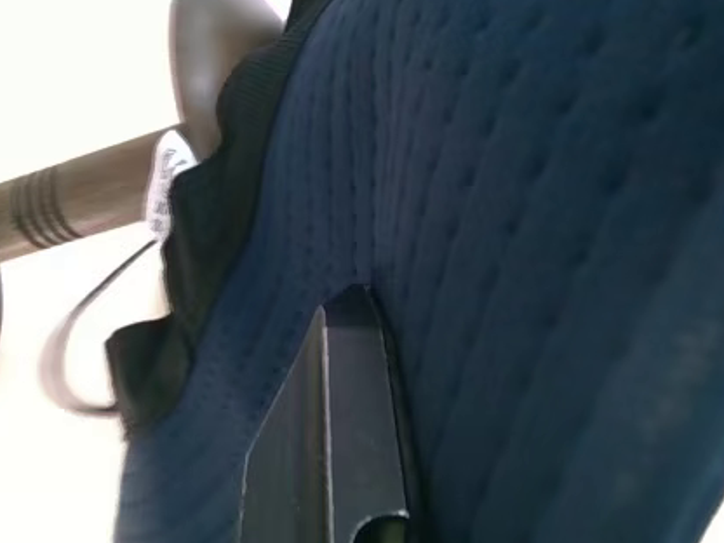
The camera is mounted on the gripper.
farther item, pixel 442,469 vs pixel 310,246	Pixel 310,246
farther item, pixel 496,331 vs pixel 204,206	Pixel 204,206
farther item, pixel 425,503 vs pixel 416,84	Pixel 416,84
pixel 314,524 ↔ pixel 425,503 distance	12 mm
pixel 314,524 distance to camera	60 mm
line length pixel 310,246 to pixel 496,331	55 mm
